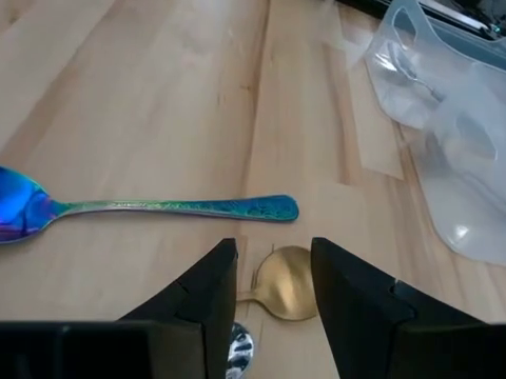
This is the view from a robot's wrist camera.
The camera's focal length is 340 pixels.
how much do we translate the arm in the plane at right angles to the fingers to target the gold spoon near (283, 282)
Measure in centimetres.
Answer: Right 0.8 centimetres, then down 5.4 centimetres
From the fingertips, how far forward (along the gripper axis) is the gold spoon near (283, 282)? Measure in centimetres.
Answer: Around 5.8 centimetres
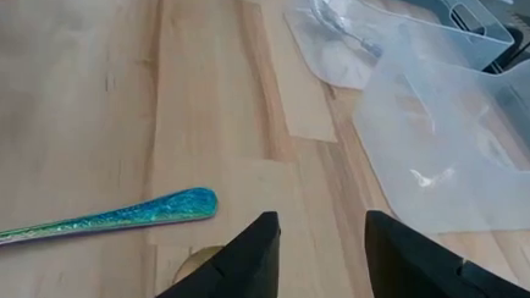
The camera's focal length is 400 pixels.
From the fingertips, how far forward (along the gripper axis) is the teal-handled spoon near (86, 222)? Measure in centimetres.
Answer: Around 6.9 centimetres
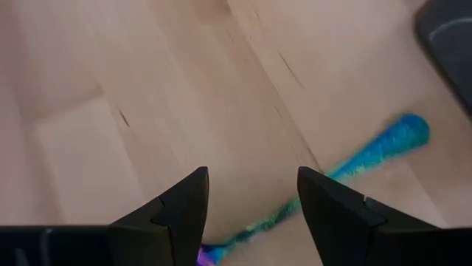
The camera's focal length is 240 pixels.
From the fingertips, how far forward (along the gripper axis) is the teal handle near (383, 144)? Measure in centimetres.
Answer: Around 3.5 centimetres
